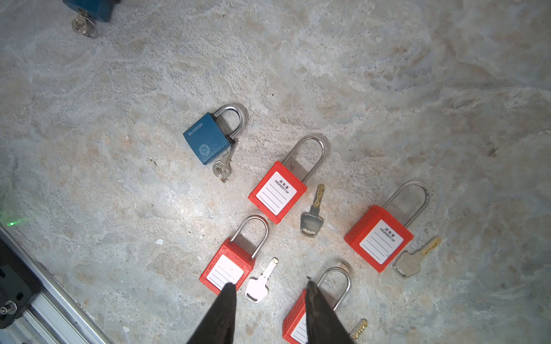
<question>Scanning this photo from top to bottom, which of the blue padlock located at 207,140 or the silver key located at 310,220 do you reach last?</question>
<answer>the silver key</answer>
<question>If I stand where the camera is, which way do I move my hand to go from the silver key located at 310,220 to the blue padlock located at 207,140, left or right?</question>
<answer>left</answer>
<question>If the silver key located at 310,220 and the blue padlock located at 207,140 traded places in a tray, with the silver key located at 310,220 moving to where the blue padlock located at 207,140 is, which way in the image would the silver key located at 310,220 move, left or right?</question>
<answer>left</answer>
